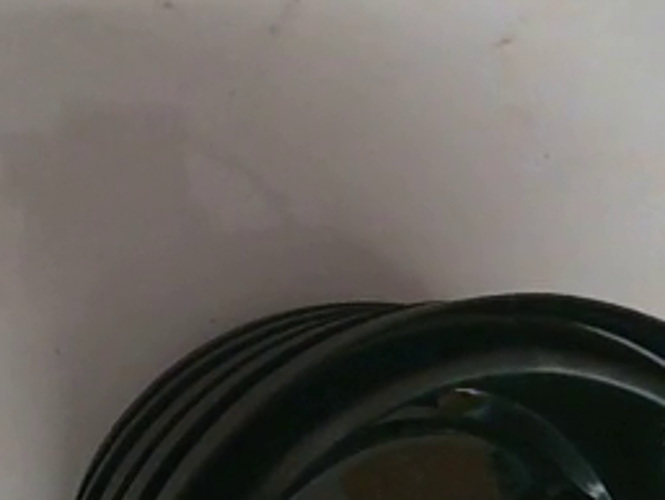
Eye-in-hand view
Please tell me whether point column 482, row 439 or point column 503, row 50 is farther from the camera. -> point column 503, row 50
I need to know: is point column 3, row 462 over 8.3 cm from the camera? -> Yes
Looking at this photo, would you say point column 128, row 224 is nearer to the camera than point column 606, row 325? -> No
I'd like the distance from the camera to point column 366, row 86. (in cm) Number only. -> 16.6
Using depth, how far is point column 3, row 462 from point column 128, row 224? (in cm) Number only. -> 4.3
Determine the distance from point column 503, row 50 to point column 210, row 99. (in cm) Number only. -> 4.7
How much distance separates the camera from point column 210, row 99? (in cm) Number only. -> 16.0
